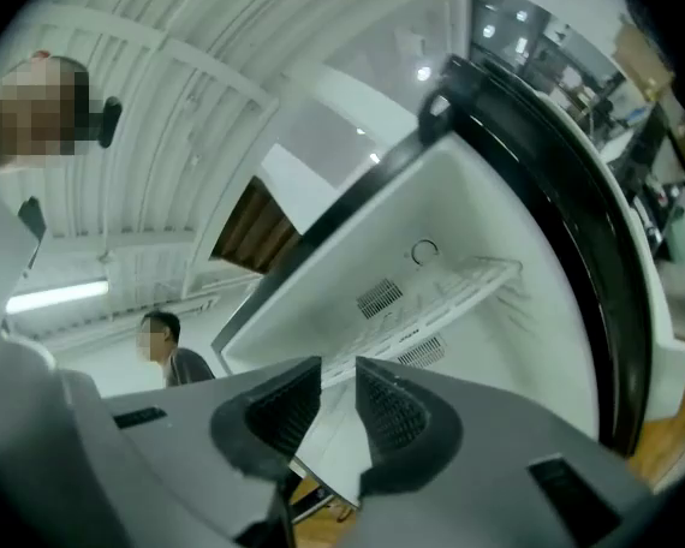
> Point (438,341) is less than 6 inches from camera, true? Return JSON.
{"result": false}
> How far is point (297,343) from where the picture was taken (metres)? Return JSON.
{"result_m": 0.358}
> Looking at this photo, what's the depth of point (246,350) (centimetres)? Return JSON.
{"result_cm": 26.6}
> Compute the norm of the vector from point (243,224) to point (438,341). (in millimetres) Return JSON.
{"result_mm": 2398}
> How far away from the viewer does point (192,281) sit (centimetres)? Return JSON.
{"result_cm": 219.2}
